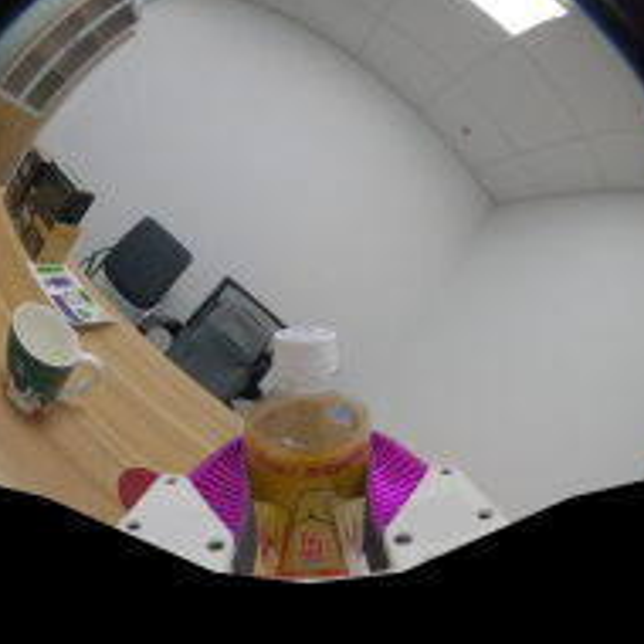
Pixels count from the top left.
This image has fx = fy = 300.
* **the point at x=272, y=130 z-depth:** 56.7 inches.
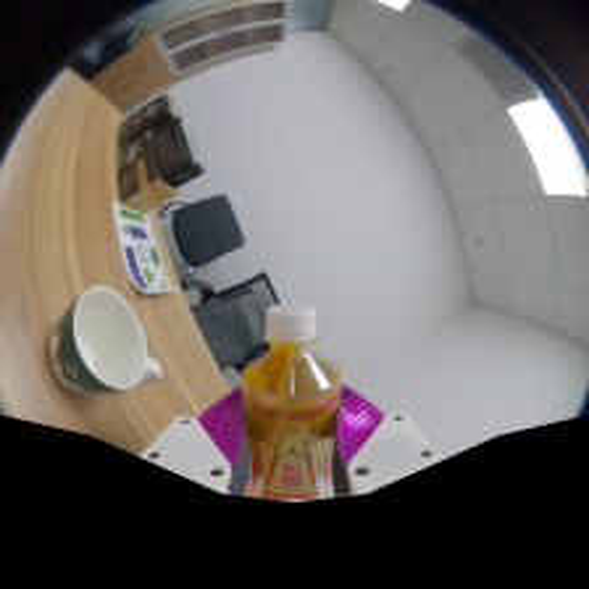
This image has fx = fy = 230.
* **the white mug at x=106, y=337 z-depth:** 6.2 inches.
